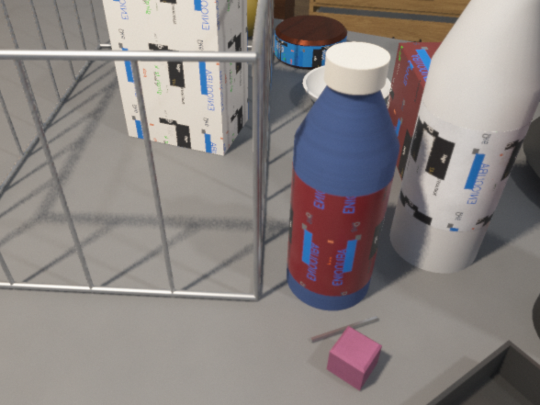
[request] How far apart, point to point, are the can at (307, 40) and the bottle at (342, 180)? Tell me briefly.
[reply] Roughly 0.345 m.
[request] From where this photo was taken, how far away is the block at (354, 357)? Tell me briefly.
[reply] 0.278 m.
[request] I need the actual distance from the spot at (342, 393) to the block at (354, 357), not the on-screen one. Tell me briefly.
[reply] ~0.024 m
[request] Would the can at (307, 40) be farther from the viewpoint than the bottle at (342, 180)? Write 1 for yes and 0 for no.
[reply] 1
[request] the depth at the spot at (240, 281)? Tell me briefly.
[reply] 0.342 m.
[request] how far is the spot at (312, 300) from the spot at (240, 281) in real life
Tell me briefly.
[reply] Approximately 0.052 m.
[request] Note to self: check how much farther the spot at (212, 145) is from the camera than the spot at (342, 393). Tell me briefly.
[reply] About 0.161 m further away.
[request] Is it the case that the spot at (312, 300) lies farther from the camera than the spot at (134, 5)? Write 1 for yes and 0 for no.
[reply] 0
